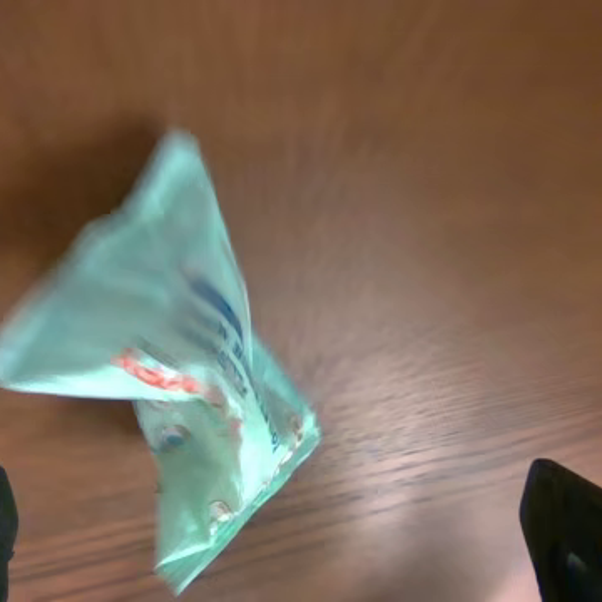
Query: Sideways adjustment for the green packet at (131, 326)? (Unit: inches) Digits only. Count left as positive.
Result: +1.4
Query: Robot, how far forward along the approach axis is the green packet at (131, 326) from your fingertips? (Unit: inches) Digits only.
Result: 2.2
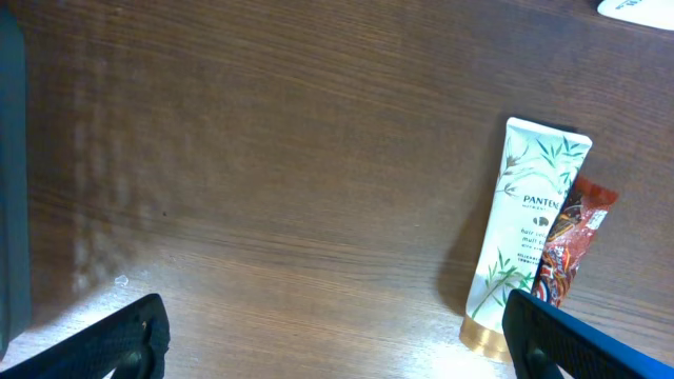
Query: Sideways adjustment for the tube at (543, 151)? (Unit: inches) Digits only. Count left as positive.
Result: -7.1
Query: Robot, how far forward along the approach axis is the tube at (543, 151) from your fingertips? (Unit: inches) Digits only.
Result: 8.3
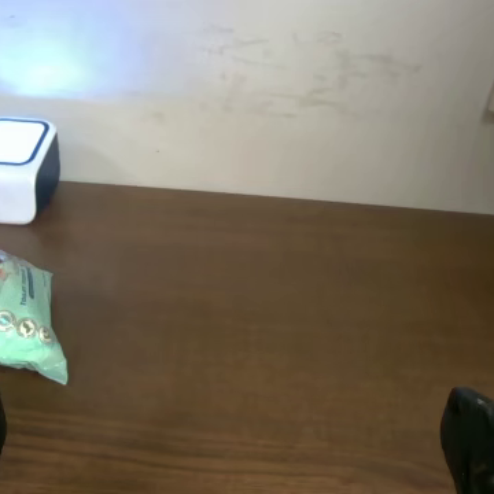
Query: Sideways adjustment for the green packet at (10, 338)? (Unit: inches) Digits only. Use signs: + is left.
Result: +5.6
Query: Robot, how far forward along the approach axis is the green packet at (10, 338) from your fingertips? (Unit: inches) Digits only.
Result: 6.8
